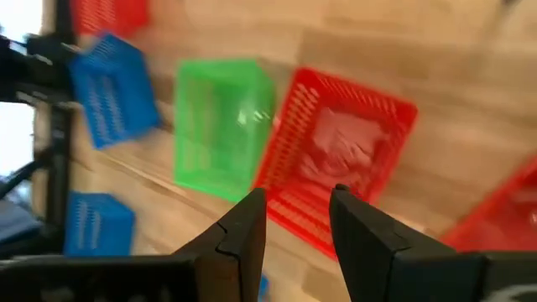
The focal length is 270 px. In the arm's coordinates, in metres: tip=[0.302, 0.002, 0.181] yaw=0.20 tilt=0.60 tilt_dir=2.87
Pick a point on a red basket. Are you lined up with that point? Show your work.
Red basket: at (340, 134)
Going straight down, the gripper lands at: (383, 154)
Error right in the picture: about -0.045 m
Error up in the picture: about 0.018 m
Picture right, in the arm's axes = (cos(yaw), sin(yaw)) = (cos(0.20), sin(0.20)) = (0.980, 0.199)
Picture up, in the arm's axes = (-sin(yaw), cos(yaw)) = (-0.199, 0.980)
Move = error right * picture right + error up * picture up = -0.045 * (0.980, 0.199) + 0.018 * (-0.199, 0.980) = (-0.048, 0.009) m
Goal = tip + move = (0.302, 0.002) + (-0.048, 0.009) = (0.254, 0.011) m
Distance to move = sqrt((-0.048)^2 + 0.009^2) = 0.049 m
Lined up (within 0.02 m)? 0.049 >= 0.02, so no
